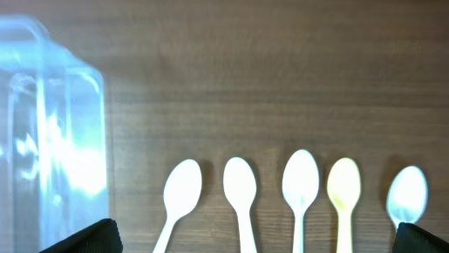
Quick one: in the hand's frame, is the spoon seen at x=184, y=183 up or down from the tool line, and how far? down 0.101 meters
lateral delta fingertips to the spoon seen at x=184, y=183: left 0.076 meters
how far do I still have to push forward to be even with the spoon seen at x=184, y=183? 0.172 meters
